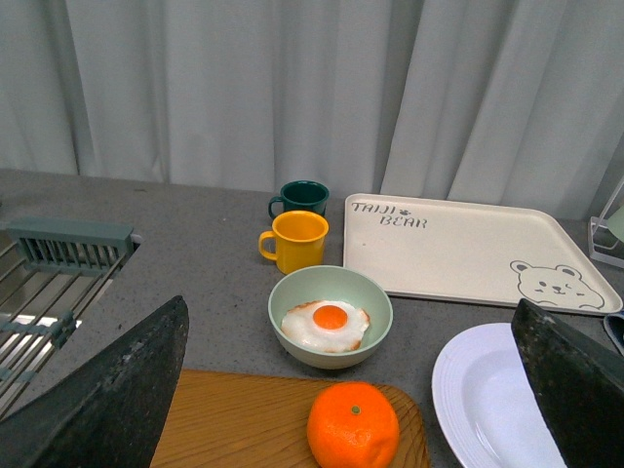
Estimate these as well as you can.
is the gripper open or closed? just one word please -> open
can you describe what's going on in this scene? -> a gripper is reaching over a dark grey table with a pale curtain behind it. on the table there are two mugs, a green bowl with a fried egg in it, an orange on a wooden board, a white plate and a cream tray with a bear on it. there's also a metal rack off to the left.
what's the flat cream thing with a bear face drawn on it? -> it's a shallow cream tray with a bear design.
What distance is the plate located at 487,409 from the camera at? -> Depth: 382 millimetres.
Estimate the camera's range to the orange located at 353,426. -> Around 297 millimetres.
